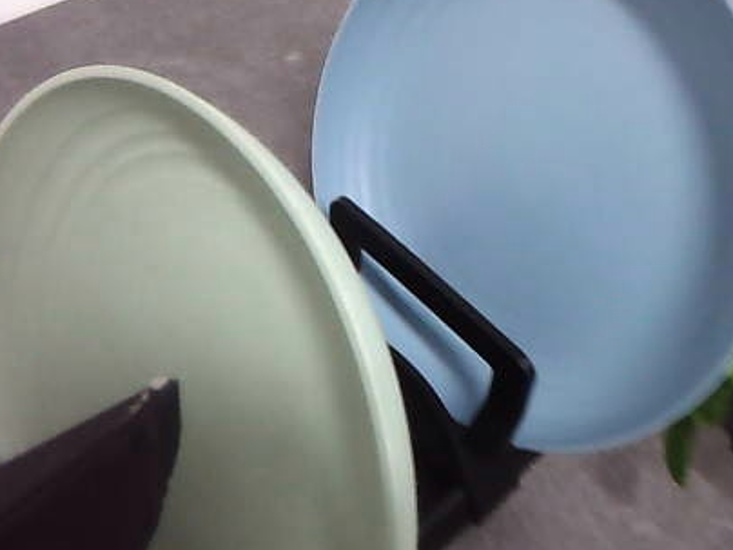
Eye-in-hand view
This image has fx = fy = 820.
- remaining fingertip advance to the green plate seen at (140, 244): 5 inches.
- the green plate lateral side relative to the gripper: Left.
